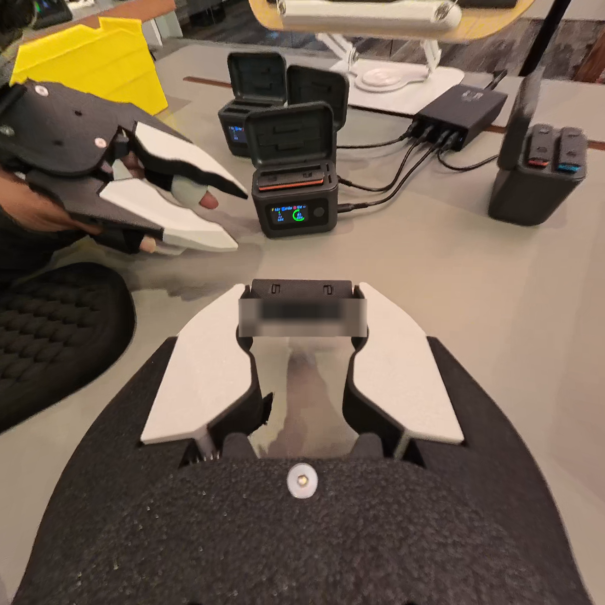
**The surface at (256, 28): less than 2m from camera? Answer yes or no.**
No

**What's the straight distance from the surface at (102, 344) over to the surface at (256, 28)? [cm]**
441.6cm

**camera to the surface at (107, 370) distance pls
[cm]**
20.0cm

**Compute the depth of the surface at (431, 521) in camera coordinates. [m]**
0.044m

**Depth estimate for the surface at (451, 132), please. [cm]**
29.8cm

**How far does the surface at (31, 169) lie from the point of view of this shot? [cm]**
15.6cm

